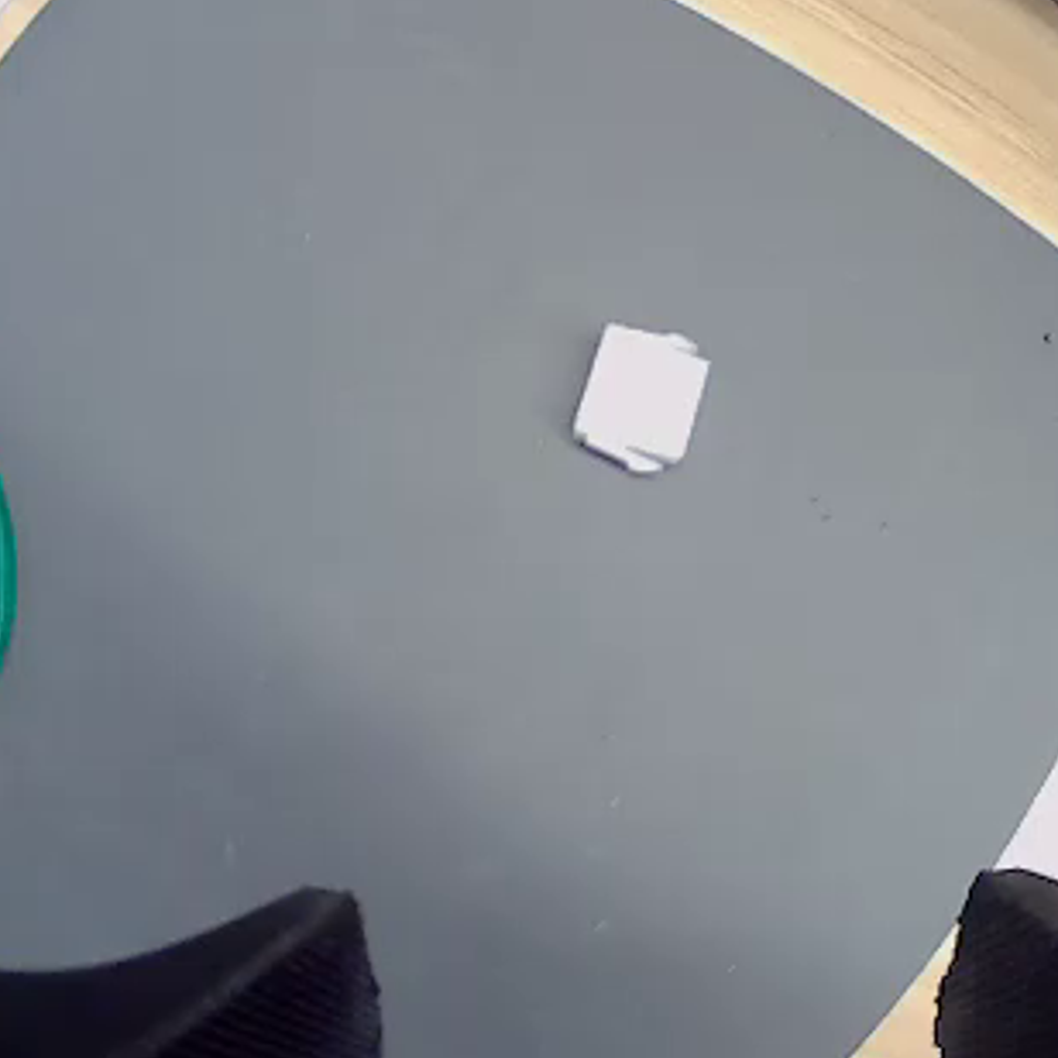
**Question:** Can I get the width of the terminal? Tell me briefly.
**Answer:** Close to 25mm.

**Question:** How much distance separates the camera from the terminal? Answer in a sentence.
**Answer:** I'd estimate 214mm.

